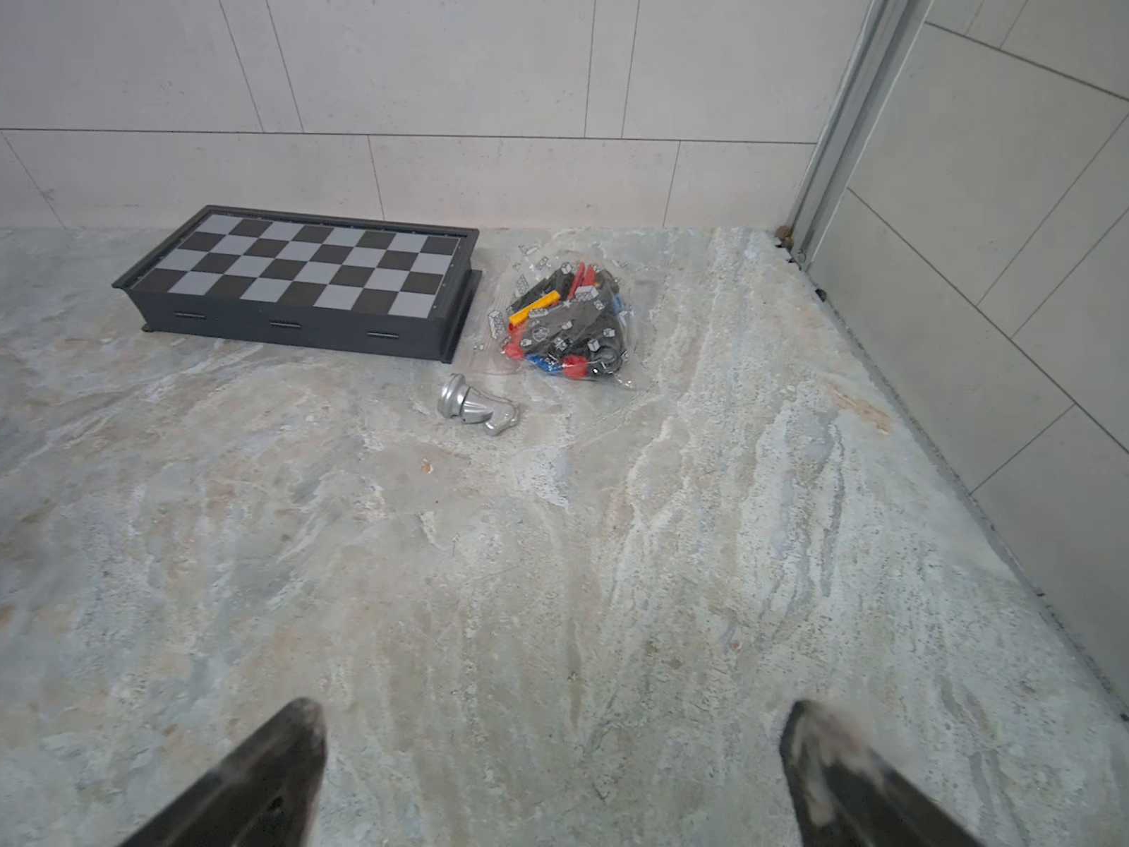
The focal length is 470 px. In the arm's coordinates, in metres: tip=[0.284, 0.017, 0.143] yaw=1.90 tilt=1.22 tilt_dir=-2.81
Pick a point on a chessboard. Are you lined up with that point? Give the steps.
Chessboard: at (245, 266)
Going straight down, the gripper lands at: (533, 832)
Offset right in the picture: about -0.228 m
Offset up in the picture: about 0.331 m
Picture right, in the arm's axes = (cos(yaw), sin(yaw)) = (cos(1.90), sin(1.90)) = (-0.323, 0.946)
Picture up, in the arm's axes = (-sin(yaw), cos(yaw)) = (-0.946, -0.323)
Move = offset right * picture right + offset up * picture up = -0.228 * (-0.323, 0.946) + 0.331 * (-0.946, -0.323) = (-0.239, -0.323) m
Target = tip + move = (0.284, 0.017) + (-0.239, -0.323) = (0.045, -0.306) m
Distance to move = sqrt((-0.239)^2 + (-0.323)^2) = 0.402 m
Lined up (within 0.02 m)? 0.402 >= 0.02, so no
